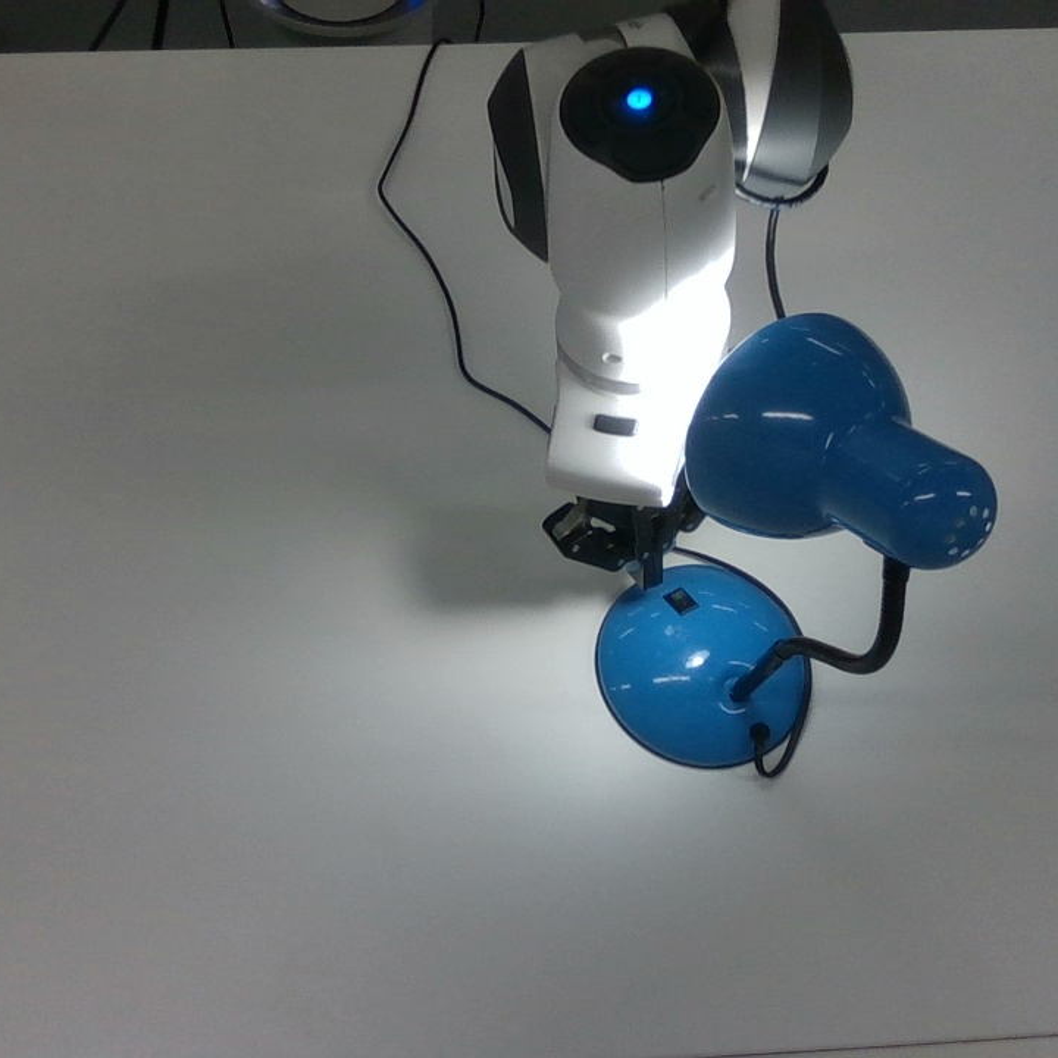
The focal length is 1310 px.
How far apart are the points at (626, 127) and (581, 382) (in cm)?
14.1
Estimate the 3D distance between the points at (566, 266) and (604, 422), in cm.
8.4
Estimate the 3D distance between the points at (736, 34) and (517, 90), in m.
0.109
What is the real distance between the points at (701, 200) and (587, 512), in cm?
23.3
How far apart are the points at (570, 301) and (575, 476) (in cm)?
8.5
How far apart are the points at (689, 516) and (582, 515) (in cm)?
8.2
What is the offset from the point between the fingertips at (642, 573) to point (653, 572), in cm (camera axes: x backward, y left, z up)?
1.6, -0.4, 0.1
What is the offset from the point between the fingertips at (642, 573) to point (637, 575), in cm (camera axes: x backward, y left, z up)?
1.6, 0.6, 0.0
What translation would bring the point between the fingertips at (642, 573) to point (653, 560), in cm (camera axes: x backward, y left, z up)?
2.6, -0.3, 0.9
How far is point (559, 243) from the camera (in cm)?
60.2
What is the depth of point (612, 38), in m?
0.644
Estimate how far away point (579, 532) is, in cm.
77.2
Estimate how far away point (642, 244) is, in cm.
57.3
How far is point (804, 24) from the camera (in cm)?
63.3
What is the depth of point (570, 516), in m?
0.762
